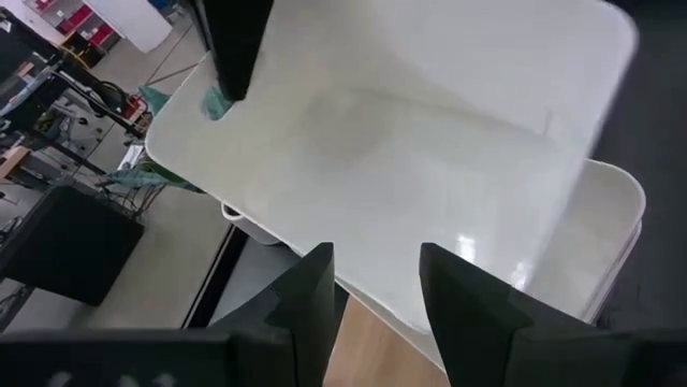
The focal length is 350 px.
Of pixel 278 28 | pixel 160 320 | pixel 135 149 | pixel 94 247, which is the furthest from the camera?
pixel 135 149

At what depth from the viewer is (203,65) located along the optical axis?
0.649 ft

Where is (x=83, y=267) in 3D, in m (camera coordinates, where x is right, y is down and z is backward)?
(-1.652, 0.440, -2.158)

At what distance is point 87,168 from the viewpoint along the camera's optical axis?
9.485ft

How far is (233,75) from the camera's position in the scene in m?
0.202

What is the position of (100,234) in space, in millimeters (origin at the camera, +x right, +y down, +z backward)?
(-1577, 243, -2206)

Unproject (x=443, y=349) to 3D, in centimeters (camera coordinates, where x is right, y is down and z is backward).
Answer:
(2.4, 3.8, -8.7)

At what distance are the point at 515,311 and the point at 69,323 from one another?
10.098ft

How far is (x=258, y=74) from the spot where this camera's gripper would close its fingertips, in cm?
16.4

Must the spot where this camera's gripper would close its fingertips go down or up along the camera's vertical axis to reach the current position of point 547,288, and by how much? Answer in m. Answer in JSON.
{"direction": "down", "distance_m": 0.055}

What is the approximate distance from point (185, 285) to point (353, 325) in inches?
75.11

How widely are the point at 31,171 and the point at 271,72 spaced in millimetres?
3056

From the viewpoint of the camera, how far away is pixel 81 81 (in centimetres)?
275.6

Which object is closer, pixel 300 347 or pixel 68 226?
pixel 300 347

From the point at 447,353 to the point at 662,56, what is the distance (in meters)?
0.444

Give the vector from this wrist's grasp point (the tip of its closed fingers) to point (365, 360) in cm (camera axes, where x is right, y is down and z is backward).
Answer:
(0.6, 12.2, -19.0)

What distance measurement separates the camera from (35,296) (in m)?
2.704

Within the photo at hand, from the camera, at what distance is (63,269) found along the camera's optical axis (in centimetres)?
207.3

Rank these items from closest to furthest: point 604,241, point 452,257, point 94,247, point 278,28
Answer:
point 452,257 → point 278,28 → point 604,241 → point 94,247

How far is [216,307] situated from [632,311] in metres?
0.460

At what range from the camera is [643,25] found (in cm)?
38.8

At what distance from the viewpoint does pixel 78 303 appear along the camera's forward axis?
7.882 ft

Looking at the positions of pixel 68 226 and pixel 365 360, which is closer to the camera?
pixel 365 360

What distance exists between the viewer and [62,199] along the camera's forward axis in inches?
80.07

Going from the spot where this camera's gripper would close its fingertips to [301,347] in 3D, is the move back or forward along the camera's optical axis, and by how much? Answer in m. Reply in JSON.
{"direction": "back", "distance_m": 0.046}

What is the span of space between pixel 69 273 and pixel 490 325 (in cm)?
270.7

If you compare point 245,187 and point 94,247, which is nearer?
point 245,187
